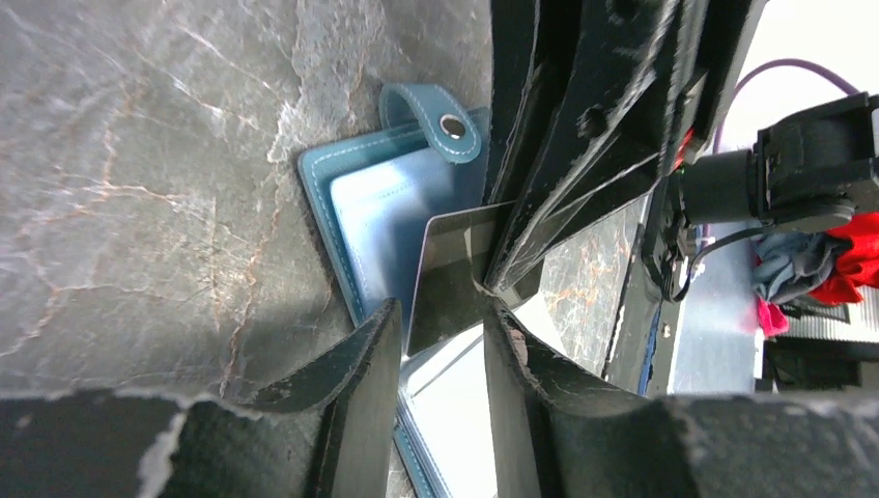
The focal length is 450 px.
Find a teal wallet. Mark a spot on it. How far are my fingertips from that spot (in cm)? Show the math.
Where the fingertips would meet: at (440, 306), depth ≈ 14.9 cm
Teal wallet: at (395, 176), depth ≈ 15.5 cm
Forward = object depth - fingertip depth = 15.5 - 14.9 = 0.6 cm
Right of the fingertips ≈ -1.6 cm
Down from the fingertips ≈ -4.4 cm
Distance = sqrt(forward^2 + right^2 + down^2) = sqrt(0.6^2 + (-1.6)^2 + (-4.4)^2) = 4.7 cm
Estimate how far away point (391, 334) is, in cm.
11.8
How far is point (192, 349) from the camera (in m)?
0.116
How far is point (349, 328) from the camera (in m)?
0.152
